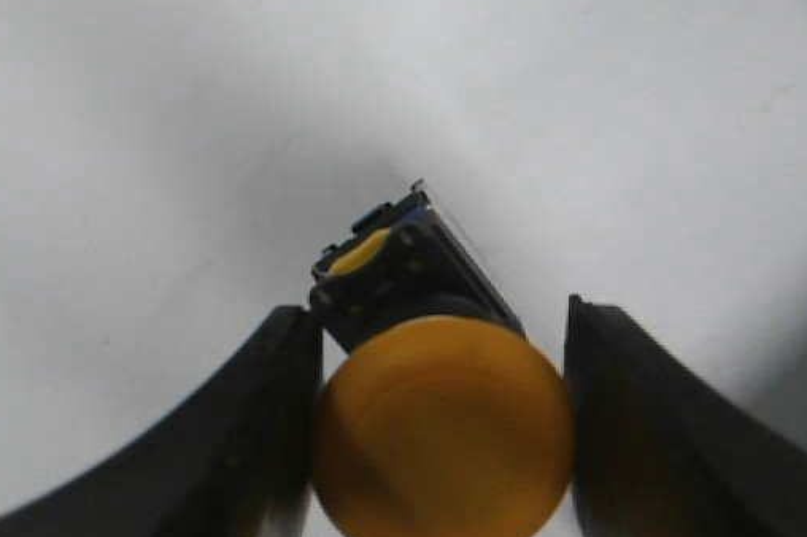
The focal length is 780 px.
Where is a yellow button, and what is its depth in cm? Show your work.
Pixel: (445, 428)
Endpoints: (313, 443), (572, 443)
Apparent span = 572 − 313 = 259 px
Physical span ≈ 3.5 cm
Distance = focal length × physical span ÷ apparent span = 780 × 3.5 ÷ 259 = 10.5 cm
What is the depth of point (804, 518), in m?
0.065
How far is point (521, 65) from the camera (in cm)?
24.5
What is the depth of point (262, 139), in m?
0.236
